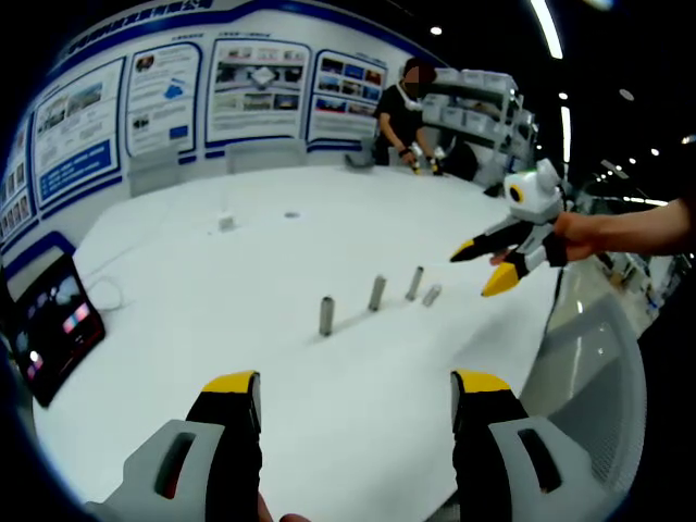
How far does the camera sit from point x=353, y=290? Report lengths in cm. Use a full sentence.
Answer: The z-distance from the camera to point x=353, y=290 is 35.6 centimetres.
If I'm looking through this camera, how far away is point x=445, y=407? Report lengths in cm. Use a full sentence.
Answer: Along the camera's viewing axis, point x=445, y=407 is 20.7 centimetres out.
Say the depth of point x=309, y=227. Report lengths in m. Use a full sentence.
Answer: The z-distance from the camera to point x=309, y=227 is 0.515 metres.
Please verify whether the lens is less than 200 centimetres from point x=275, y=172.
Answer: Yes.
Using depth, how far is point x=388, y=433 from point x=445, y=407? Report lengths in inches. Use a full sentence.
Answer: The straight-line distance between point x=388, y=433 and point x=445, y=407 is 2.8 inches.
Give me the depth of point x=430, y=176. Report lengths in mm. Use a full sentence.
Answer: Along the camera's viewing axis, point x=430, y=176 is 1380 millimetres out.
